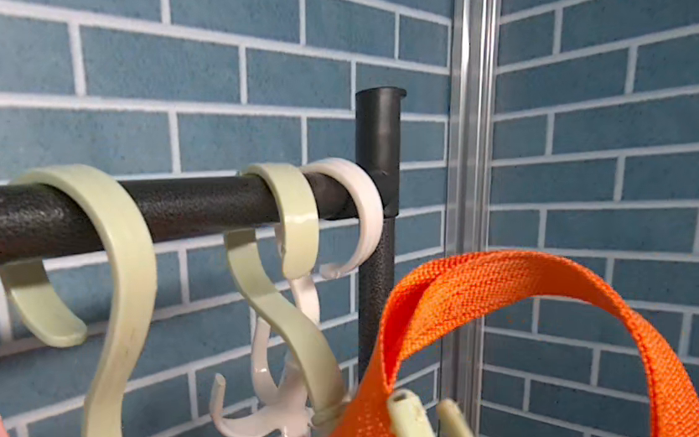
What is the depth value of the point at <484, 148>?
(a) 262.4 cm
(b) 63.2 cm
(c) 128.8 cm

(b) 63.2 cm

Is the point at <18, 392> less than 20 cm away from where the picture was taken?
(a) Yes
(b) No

(b) No

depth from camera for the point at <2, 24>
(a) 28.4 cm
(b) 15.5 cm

(a) 28.4 cm

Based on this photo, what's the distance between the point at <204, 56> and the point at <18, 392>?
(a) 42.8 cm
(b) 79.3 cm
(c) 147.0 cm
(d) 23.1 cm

(d) 23.1 cm

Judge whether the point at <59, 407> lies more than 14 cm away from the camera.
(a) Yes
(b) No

(a) Yes

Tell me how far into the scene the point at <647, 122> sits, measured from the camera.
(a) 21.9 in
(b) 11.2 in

(a) 21.9 in

